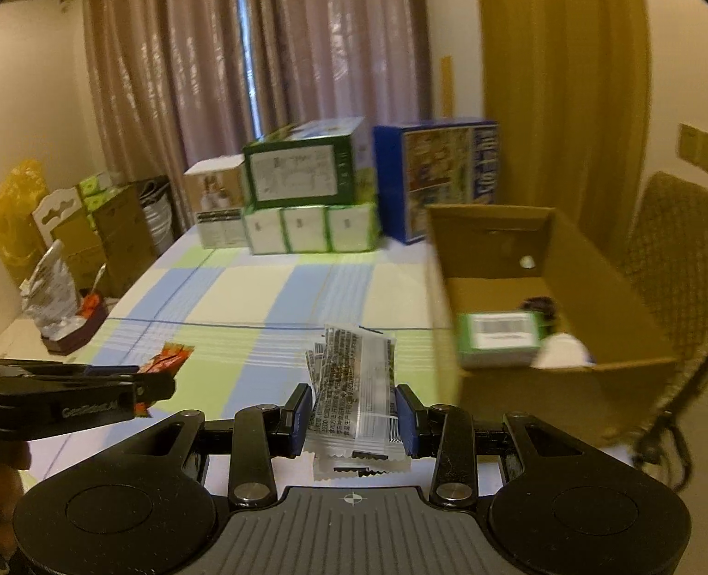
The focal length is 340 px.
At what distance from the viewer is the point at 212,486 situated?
26.9cm

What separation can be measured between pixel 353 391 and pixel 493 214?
436 millimetres

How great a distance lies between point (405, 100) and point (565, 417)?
4.936 feet

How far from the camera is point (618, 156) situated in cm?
68.3

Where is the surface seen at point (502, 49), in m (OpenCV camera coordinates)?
(0.333, -0.544, 0.593)

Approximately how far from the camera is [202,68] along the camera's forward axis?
1318 millimetres

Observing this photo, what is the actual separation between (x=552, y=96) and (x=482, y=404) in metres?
0.774

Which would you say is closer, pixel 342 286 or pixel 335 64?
pixel 342 286

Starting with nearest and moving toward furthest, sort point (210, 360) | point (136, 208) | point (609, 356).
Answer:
point (609, 356) < point (210, 360) < point (136, 208)

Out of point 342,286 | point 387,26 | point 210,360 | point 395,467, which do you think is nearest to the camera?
point 395,467

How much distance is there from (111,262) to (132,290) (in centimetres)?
69.1

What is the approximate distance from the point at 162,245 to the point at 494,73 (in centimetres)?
161.7

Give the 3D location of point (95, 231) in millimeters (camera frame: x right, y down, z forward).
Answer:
(-966, -227, 1024)

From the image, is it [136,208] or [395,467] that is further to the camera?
[136,208]

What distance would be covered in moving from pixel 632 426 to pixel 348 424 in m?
0.325

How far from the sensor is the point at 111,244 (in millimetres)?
1114

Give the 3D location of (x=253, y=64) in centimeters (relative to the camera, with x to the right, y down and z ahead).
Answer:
(-45.1, -102.9, 129.7)

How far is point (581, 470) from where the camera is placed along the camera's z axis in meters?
0.054

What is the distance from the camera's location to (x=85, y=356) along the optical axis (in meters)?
0.457

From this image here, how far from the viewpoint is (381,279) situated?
22.67 inches

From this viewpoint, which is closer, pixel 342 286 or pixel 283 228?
pixel 342 286

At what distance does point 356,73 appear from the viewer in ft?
4.361

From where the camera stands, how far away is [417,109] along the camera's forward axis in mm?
1396
